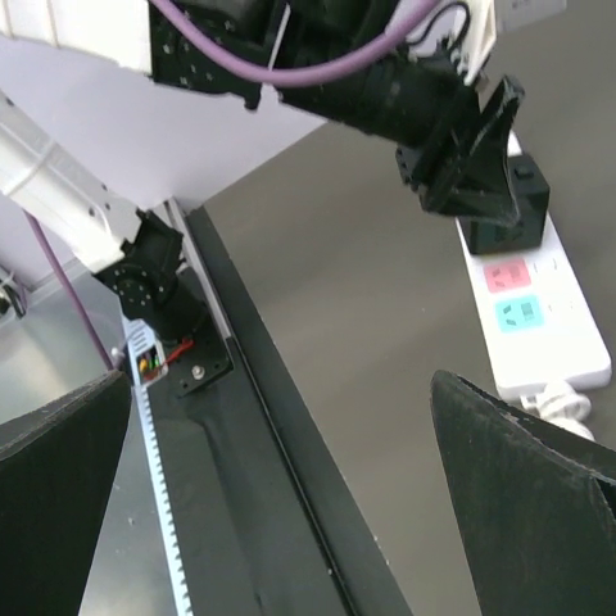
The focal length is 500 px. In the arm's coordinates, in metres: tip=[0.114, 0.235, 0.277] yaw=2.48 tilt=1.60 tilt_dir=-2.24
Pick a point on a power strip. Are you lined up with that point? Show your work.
Power strip: pixel (542, 336)
Going straight down, the gripper lands at: (444, 588)
Error right in the image ≈ 0.112 m
Error up in the image ≈ 0.153 m
Image right, in the arm's axes = (cos(yaw), sin(yaw)) = (cos(2.48), sin(2.48)) = (-0.789, 0.614)
Image up, in the arm's axes = (-sin(yaw), cos(yaw)) = (-0.614, -0.789)
Move = error right · image right + error up · image up = 0.112 · (-0.789, 0.614) + 0.153 · (-0.614, -0.789) = (-0.182, -0.052) m
Target = tip + move = (0.114, 0.235) + (-0.182, -0.052) = (-0.068, 0.183) m
Distance to move = √((-0.182)² + (-0.052)²) = 0.189 m
Lined up (within 0.02 m)? 0.189 ≥ 0.02, so no
